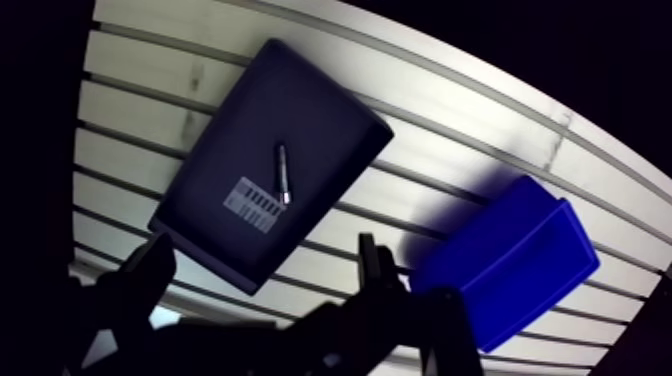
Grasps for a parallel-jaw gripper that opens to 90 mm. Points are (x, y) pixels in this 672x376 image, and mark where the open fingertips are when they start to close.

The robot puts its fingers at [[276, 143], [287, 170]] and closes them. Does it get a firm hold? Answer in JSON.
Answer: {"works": false, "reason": "finger_hits_object"}

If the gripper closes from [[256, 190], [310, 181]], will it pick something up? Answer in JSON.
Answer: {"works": true}

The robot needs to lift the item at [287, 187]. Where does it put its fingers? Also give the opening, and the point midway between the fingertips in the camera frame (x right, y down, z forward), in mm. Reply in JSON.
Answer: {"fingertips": [[258, 178], [306, 175]], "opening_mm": 43, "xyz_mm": [-44, -19, 338]}

